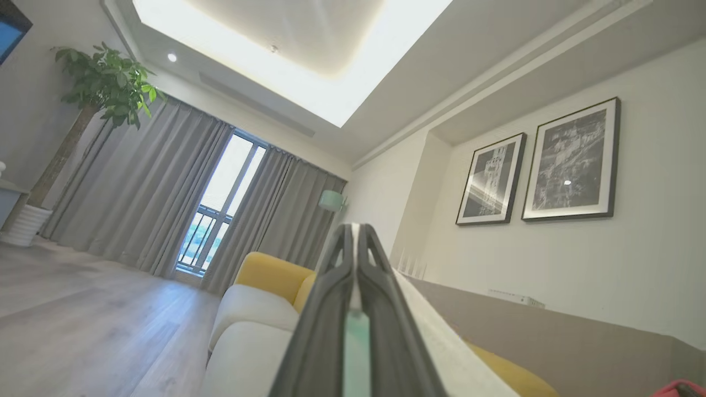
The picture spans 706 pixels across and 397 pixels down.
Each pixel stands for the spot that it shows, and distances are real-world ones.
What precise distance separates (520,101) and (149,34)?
376.1cm

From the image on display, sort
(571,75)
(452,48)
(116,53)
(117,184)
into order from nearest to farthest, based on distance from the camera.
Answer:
(571,75) → (452,48) → (116,53) → (117,184)

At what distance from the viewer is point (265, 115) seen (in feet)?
12.12

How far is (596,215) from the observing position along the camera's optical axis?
1.16m

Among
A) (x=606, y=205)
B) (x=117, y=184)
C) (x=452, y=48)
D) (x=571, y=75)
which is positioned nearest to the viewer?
(x=606, y=205)

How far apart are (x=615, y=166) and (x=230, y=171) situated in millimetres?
3806

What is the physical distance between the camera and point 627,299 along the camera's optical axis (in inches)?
37.43

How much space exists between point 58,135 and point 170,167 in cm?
103.4

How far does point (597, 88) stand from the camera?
140.3 centimetres

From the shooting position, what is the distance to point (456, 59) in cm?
194.7

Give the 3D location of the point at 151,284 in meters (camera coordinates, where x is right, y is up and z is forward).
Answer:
(-2.013, -0.741, 2.629)

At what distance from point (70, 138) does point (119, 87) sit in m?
0.65

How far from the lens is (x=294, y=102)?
3.17 meters

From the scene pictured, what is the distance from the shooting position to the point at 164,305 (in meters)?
2.23

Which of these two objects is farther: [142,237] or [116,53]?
[142,237]

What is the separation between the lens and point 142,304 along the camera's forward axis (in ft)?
6.73

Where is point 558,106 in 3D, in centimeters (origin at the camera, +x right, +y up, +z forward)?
(124.9, 63.4, 159.4)

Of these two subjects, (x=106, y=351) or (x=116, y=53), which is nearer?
(x=106, y=351)

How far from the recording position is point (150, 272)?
9.975ft

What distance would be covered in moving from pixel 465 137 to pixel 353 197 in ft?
5.40

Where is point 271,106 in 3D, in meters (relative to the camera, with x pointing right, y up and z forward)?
(-1.050, 1.336, 3.433)

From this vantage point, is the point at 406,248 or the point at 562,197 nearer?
the point at 562,197

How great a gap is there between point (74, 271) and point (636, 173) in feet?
12.36
